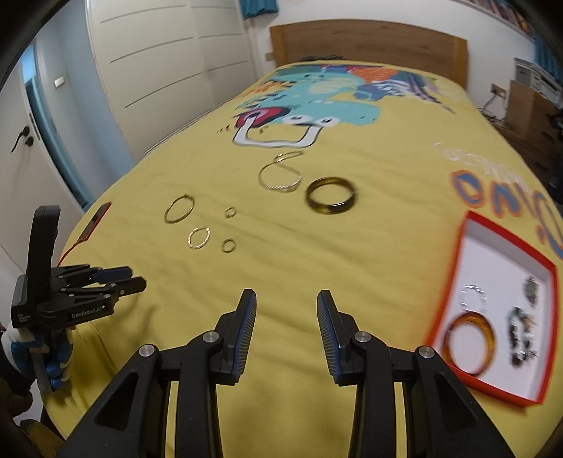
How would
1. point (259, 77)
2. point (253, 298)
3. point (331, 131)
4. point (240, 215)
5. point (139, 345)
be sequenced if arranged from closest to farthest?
point (253, 298) < point (139, 345) < point (240, 215) < point (331, 131) < point (259, 77)

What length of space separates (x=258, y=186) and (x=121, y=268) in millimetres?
255

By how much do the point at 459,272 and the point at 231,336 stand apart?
10.52 inches

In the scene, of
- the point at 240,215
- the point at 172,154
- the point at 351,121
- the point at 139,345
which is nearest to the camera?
the point at 139,345

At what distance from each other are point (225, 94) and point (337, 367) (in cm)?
182.7

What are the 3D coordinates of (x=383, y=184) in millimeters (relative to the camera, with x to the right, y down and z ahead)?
(154, -89, 314)

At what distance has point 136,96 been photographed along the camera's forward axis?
0.759 metres

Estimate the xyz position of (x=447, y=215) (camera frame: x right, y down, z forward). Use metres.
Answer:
(0.236, -0.036, 0.254)

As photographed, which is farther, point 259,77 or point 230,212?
point 259,77

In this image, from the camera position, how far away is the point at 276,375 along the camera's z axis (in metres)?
0.177

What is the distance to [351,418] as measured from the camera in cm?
13.5

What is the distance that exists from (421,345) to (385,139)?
0.425 m

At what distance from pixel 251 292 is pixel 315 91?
998mm

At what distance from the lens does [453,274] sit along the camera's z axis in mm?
202

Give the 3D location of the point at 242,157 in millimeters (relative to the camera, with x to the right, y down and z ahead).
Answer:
(-97, -182, 448)

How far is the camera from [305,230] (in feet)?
0.933

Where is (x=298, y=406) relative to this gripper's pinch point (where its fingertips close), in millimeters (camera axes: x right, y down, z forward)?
(10, 112, 24)

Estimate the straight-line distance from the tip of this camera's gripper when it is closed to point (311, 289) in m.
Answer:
0.106

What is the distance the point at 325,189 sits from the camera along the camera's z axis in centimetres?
32.9

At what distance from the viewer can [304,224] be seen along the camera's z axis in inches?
11.50

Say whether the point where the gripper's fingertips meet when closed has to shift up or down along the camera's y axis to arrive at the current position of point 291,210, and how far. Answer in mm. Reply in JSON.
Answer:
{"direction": "up", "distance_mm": 79}

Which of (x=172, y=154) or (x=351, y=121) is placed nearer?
(x=351, y=121)

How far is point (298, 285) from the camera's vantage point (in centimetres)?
23.6

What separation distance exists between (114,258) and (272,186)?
34.0 cm

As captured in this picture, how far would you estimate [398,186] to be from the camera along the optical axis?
12.01 inches

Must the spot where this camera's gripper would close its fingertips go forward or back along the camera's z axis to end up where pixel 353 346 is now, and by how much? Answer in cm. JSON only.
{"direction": "back", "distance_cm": 5.6}

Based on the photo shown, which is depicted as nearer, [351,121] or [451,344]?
[451,344]
